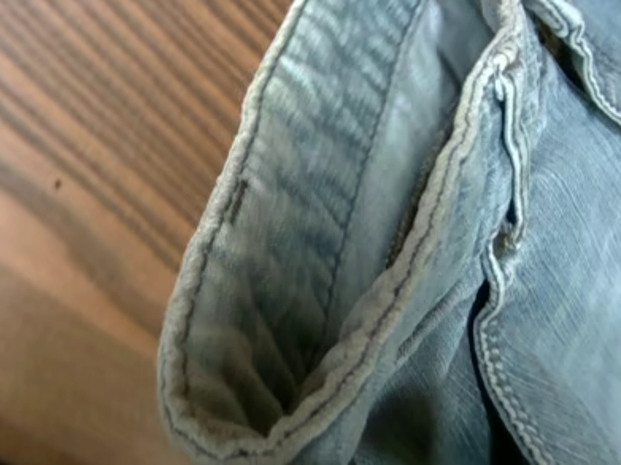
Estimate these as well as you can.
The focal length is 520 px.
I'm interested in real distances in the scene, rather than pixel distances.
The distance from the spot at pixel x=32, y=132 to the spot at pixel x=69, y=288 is 6 centimeters.
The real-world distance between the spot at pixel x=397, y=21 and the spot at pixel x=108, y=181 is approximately 12 centimeters.
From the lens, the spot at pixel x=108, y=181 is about 20 centimeters away.
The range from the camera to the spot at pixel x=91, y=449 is 23 centimeters.
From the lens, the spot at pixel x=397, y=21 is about 19 centimeters away.
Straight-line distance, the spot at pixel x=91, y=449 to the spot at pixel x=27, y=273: 9 centimeters.
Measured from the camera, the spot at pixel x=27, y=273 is 20 centimeters away.
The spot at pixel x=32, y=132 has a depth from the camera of 19 centimeters.
